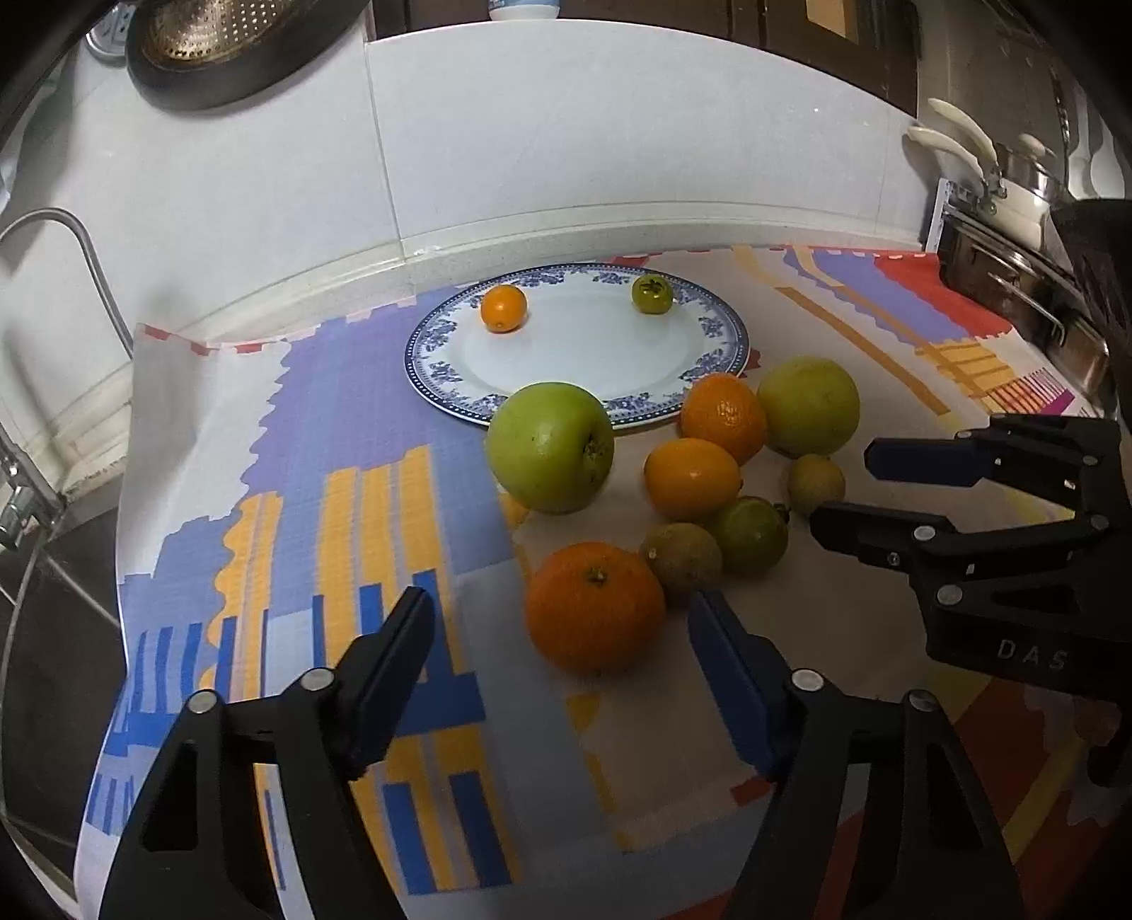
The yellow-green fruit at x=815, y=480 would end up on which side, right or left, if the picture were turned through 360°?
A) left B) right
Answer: B
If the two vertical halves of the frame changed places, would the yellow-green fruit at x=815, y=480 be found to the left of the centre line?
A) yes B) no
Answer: A
